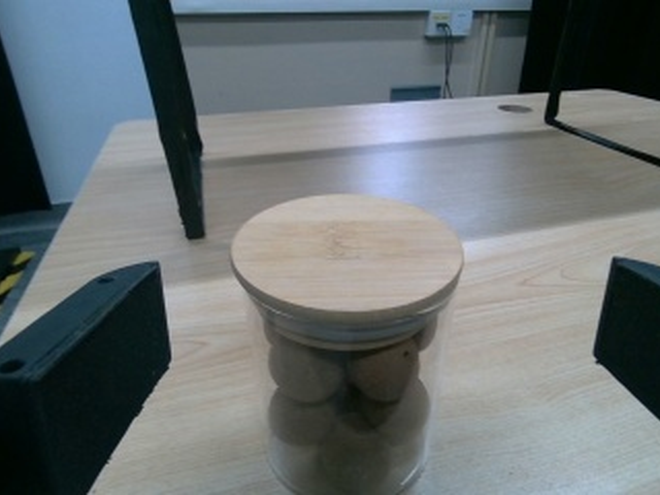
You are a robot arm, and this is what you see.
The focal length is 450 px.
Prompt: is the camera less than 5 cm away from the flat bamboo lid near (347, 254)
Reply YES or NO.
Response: NO

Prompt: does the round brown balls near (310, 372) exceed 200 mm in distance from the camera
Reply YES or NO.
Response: NO

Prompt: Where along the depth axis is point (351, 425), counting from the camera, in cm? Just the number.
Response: 12.0

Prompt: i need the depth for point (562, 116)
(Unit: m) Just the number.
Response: 0.581

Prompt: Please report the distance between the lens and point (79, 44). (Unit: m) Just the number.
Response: 1.456

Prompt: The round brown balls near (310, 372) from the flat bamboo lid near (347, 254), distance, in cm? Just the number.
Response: 3.2

